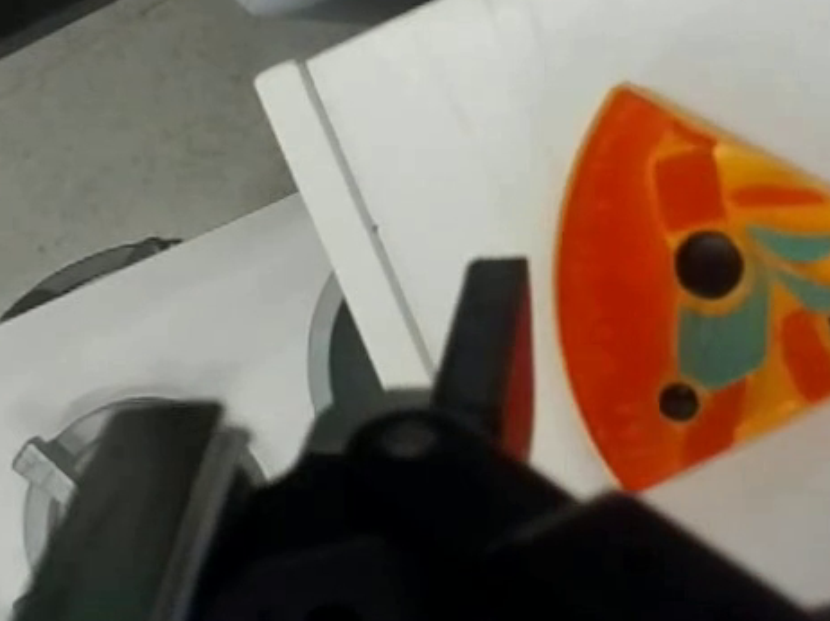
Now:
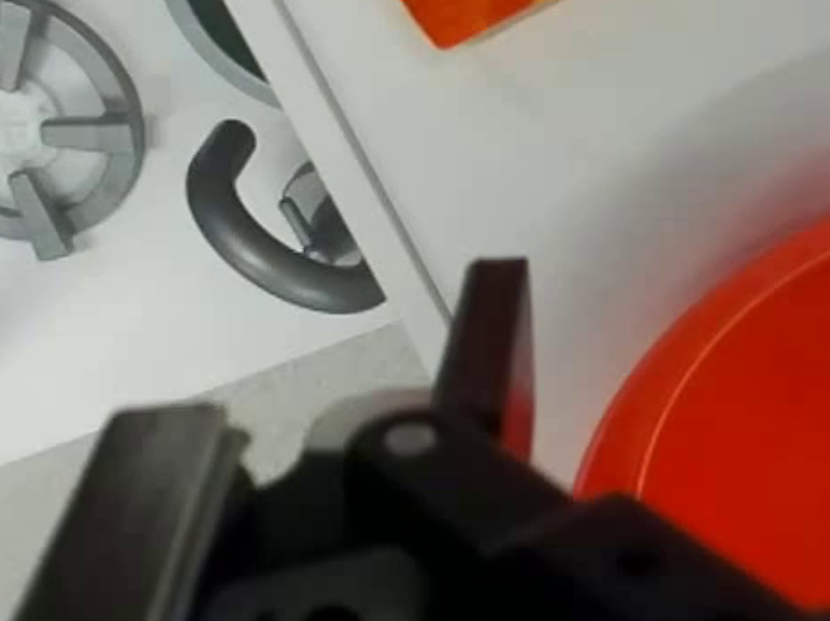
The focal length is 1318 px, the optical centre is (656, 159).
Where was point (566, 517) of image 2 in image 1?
on the gripper
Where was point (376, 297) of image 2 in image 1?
out of view
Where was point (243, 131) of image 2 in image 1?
hidden
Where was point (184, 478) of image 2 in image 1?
on the gripper
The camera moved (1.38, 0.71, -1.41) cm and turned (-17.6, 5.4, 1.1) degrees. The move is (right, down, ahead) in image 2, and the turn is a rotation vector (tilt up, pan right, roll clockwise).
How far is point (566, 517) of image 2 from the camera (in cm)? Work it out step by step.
In image 1: it moves with the camera, so can't triangulate
Estimated depth ≈ 9.6 cm
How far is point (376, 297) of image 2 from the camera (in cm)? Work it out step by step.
In image 1: out of view, so can't triangulate
Estimated depth ≈ 53.9 cm
